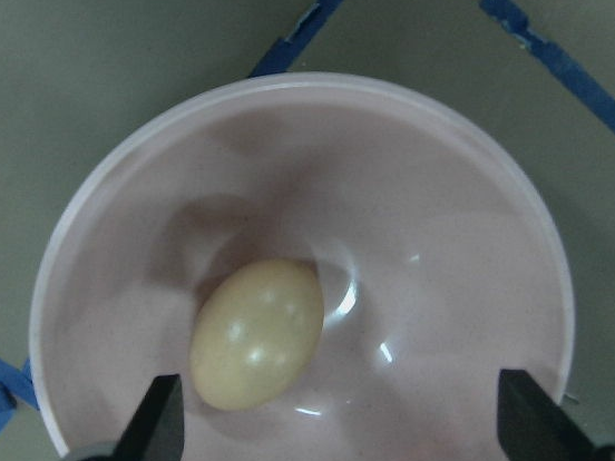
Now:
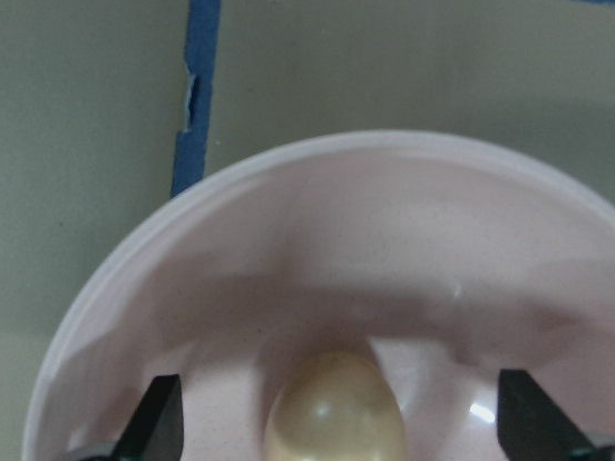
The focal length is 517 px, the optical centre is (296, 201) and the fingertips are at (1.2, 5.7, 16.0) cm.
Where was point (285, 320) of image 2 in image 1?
[269, 221]
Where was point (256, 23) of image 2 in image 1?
out of view
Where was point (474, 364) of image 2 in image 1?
[397, 316]
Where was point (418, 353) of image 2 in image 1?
[360, 288]
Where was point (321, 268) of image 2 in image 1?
[323, 193]
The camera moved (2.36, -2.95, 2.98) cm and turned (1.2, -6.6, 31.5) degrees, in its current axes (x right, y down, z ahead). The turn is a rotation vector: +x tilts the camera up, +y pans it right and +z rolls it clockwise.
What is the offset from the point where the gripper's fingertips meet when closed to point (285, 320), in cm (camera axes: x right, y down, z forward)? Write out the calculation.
In image 1: (269, 221)
Lens distortion: small
Corrected for the turn = (269, 221) rotated by (-1.2, 6.6, -31.5) degrees = (343, 227)
Shift in y = 227 - 320 = -93 px
Pixels from centre = 227 - 201 = 26 px
Depth = (focal length * move down - pixels from centre * move ahead) / shift = (517 * (-2.95) - 26 * 2.98) / (-93) = (-1525.15 - 77.48) / (-93) = -1602.63 / (-93) = 17.2 cm
Right of the camera = (x - centre x) * depth / focal length = (285 - 296) * 17.2 / 517 = -0.4 cm
Down from the camera = (y - centre y) * depth / focal length = (320 - 201) * 17.2 / 517 = 4.0 cm
Offset = (right, down, depth) - fingertips = (-0.4, 4.0, 17.2) - (1.2, 5.7, 16.0) = (-1.6, -1.7, 1.2) cm
Between the fingers? maybe
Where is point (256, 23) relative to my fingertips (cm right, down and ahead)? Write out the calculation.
In image 1: out of view, so can't triangulate
Depth ~ 16.5 cm
Right of the camera = (x - centre x) * depth / focal length = (256 - 296) * 16.5 / 517 = -1.3 cm
Down from the camera = (y - centre y) * depth / focal length = (23 - 201) * 16.5 / 517 = -5.7 cm
Offset = (right, down, depth) - fingertips = (-1.3, -5.7, 16.5) - (1.2, 5.7, 16.0) = (-2.5, -11.4, 0.5) cm
Between the fingers? no
